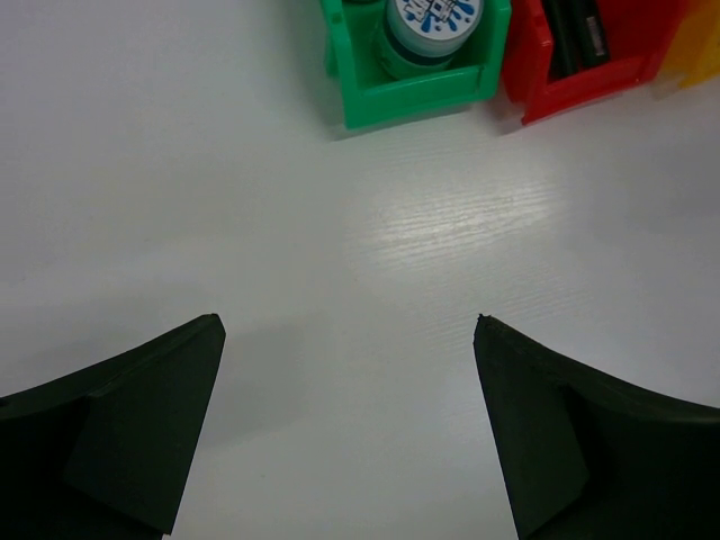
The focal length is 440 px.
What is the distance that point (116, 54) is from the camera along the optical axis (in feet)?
1.095

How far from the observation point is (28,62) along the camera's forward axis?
326 mm

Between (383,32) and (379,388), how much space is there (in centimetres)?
27.5

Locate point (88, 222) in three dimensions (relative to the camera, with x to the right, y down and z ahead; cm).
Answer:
(-20.9, -3.7, 33.1)

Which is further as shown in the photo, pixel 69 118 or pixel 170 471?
pixel 69 118

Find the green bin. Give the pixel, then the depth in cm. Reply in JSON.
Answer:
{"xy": [416, 101], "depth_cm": 33.1}

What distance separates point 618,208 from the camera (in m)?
0.388

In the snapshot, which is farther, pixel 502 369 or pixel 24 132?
pixel 24 132

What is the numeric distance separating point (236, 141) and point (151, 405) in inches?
11.10

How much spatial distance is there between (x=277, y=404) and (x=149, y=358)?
0.262m

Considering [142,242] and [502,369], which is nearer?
[502,369]

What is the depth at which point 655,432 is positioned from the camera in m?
0.057

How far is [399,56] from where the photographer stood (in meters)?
0.323

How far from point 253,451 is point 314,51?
323 mm

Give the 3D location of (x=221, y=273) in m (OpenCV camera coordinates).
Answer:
(-0.112, 0.003, 0.343)

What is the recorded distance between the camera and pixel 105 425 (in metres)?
0.084

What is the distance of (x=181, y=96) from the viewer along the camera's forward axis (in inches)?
13.37

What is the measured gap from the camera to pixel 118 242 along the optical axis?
33.4 centimetres
